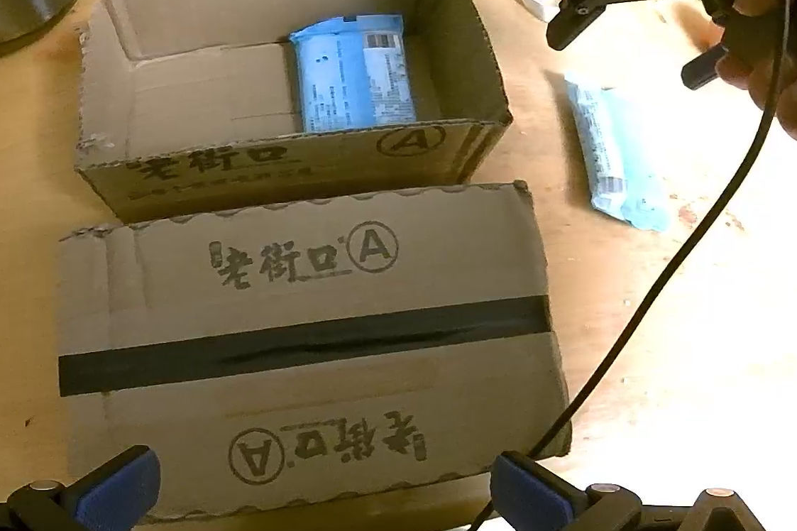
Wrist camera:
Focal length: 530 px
Input: Ignore everything else; how wide is the closed taped cardboard box at pixel (307, 343) in cm?
Output: 13.0 cm
Input: The open cardboard box at pixel (463, 31) is how far from the closed taped cardboard box at pixel (307, 343) in cm?
Output: 22.8 cm
Input: farther from camera: the open cardboard box at pixel (463, 31) or the closed taped cardboard box at pixel (307, 343)?
Output: the open cardboard box
